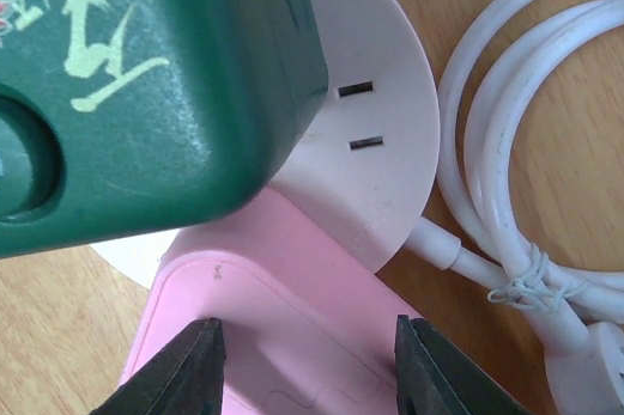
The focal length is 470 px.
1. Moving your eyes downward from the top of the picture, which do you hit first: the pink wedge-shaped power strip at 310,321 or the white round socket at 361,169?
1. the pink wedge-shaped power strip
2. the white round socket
2
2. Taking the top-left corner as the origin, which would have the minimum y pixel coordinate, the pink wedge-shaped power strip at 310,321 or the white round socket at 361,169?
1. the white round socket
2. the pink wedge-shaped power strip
1
